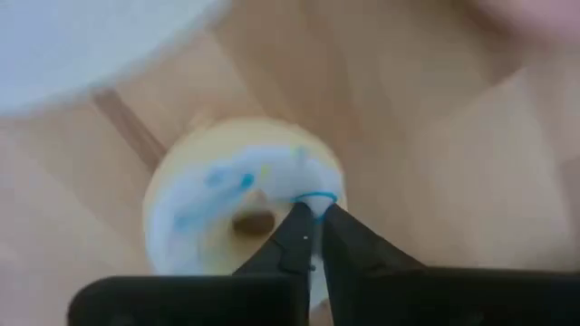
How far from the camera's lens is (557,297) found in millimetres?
36

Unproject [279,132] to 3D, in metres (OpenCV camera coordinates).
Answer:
(-0.003, -0.012, 0.107)

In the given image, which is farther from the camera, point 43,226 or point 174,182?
point 43,226

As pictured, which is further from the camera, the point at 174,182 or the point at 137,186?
the point at 137,186

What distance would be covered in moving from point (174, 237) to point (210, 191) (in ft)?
0.076

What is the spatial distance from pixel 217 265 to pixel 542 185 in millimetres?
148

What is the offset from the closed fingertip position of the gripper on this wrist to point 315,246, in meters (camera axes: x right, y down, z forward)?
(-0.001, 0.008, -0.011)

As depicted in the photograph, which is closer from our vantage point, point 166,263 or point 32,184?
point 166,263

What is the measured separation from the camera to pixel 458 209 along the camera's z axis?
138 mm

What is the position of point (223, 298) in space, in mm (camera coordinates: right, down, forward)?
(-8, 16, 35)

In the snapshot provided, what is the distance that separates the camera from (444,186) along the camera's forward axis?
133 mm

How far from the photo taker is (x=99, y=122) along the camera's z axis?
0.397 feet

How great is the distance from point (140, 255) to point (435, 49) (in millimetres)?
161

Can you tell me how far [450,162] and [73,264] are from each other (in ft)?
0.616

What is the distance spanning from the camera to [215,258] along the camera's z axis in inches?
4.55

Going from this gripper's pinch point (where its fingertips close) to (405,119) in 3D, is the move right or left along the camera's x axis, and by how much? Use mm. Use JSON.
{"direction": "right", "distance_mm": 38}

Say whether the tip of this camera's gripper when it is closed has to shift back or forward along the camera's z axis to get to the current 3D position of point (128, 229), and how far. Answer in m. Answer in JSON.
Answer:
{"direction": "forward", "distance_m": 0.031}

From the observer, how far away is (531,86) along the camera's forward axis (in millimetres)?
118

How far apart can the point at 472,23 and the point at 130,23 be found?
4.98 inches

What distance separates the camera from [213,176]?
104 mm

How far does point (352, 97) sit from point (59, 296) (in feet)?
0.587

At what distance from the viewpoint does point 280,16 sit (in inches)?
4.28

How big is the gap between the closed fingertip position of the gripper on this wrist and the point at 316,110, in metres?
0.043

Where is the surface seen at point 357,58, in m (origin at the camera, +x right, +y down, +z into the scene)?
(0.027, -0.042, 0.114)

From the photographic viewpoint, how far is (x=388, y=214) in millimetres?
138
